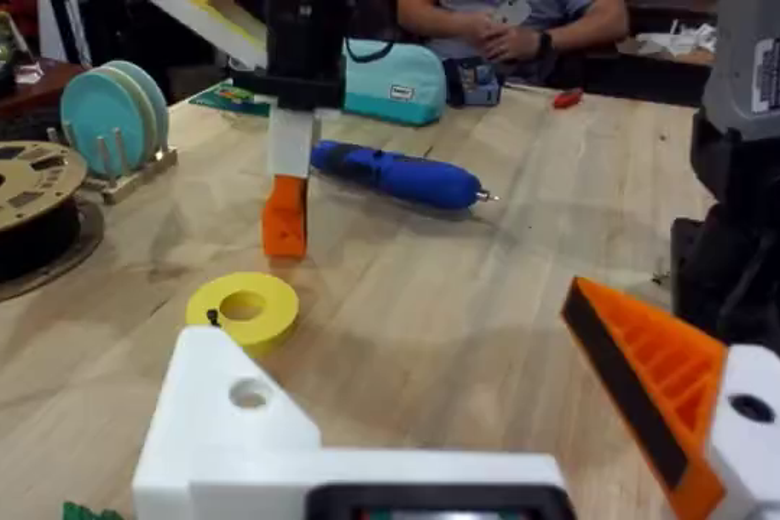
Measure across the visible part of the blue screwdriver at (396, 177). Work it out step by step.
Actual size: about 4.5 cm
Edge pixels: (393, 195), (401, 154)
Size in the image = sqrt((401 - 393)^2 + (195 - 154)^2) = 42 px
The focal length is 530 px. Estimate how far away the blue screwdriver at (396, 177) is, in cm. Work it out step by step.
Distance from the camera = focal length * actual size / size in the image = 530 * 4.5 / 42 = 56.8 cm
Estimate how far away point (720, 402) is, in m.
0.14
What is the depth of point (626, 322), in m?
0.18
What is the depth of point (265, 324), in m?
0.40
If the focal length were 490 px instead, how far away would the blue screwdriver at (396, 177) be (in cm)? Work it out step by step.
Distance from the camera = focal length * actual size / size in the image = 490 * 4.5 / 42 = 52.5 cm
